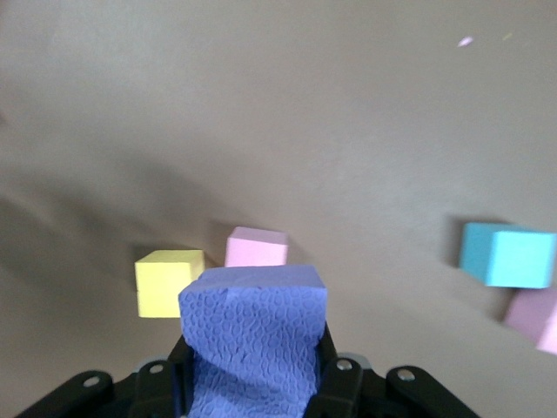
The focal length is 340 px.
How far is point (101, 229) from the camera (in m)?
0.416
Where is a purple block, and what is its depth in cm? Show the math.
Location: (254, 320)
Opposite edges: (187, 341), (318, 341)
Apparent size = 318 − 187 = 131 px
Real size ≈ 5.1 cm
Depth = focal length × real size ÷ apparent size = 340 × 5.1 ÷ 131 = 13.2 cm
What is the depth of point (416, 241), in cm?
40.8
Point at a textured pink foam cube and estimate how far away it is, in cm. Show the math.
Location: (252, 247)
Opposite edges: (227, 246), (287, 246)
Apparent size = 287 − 227 = 60 px
Real size ≈ 6.2 cm
Depth = focal length × real size ÷ apparent size = 340 × 6.2 ÷ 60 = 35.1 cm
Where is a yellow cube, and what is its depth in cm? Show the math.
Location: (165, 272)
Opposite edges: (169, 250), (169, 317)
Apparent size = 317 − 250 = 67 px
Real size ≈ 7.6 cm
Depth = focal length × real size ÷ apparent size = 340 × 7.6 ÷ 67 = 38.6 cm
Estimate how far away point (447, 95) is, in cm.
38.6
